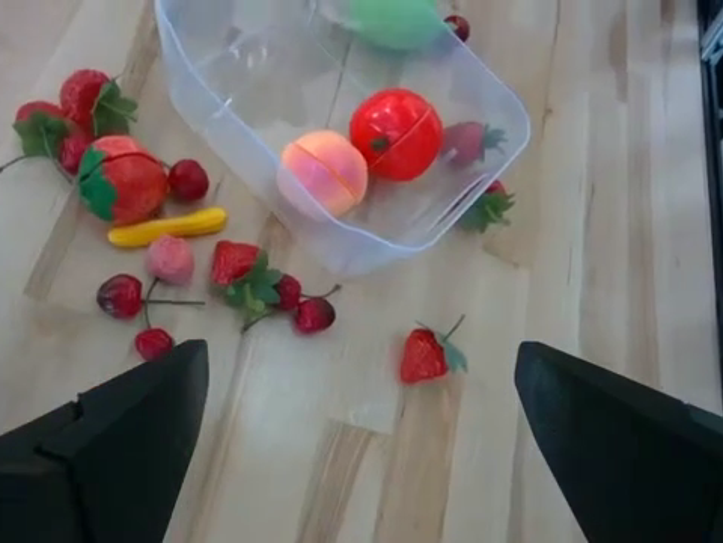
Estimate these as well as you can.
How far ahead of the fingertips, along the gripper's axis, is the red tomato at (395, 122)? Give it in metres.

About 0.215 m, forward only.

Determine whether the red tomato at (395, 122) is positioned to the right of the gripper in the frame. True or false?

true

Tell me which way, left or right, the TCP should go for the strawberry at (431, 359).

For the strawberry at (431, 359), it's right.

From the fingertips, how far forward (along the gripper axis) is the strawberry at (431, 359)? Give it in metres.

0.155 m forward.

Measure how far the red tomato at (395, 122) sits above or below the gripper's centerline in the wrist view. Give it in metres.

Roughly 0.042 m up.

